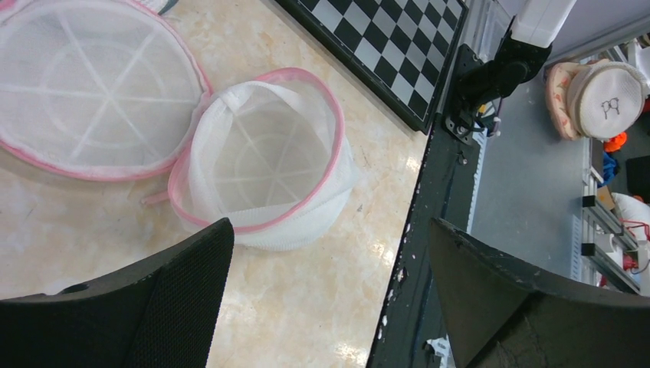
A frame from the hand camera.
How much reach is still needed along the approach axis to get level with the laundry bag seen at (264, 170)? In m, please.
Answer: 0.158 m
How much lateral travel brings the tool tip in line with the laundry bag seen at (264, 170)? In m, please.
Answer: 0.070 m left
